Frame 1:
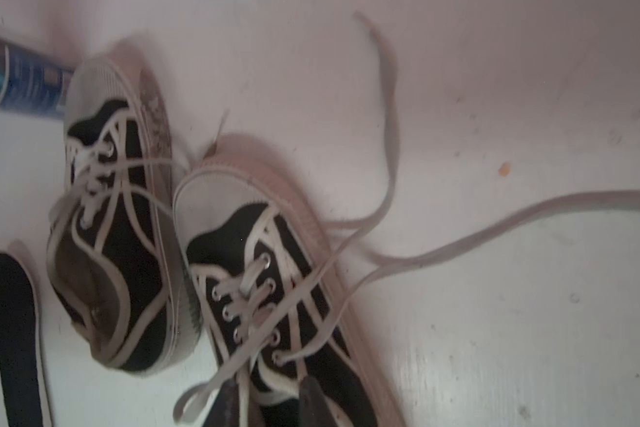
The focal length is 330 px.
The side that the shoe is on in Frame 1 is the left.
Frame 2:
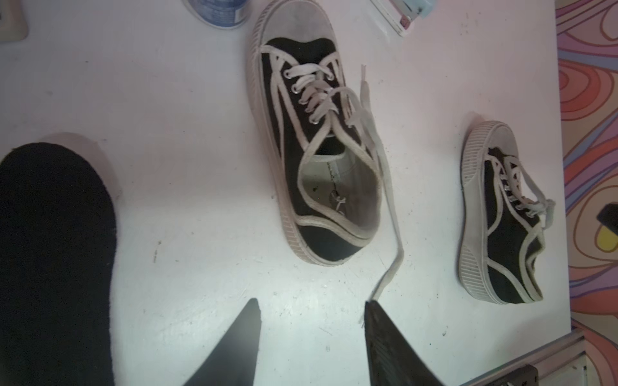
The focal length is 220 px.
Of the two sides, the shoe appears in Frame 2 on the right.
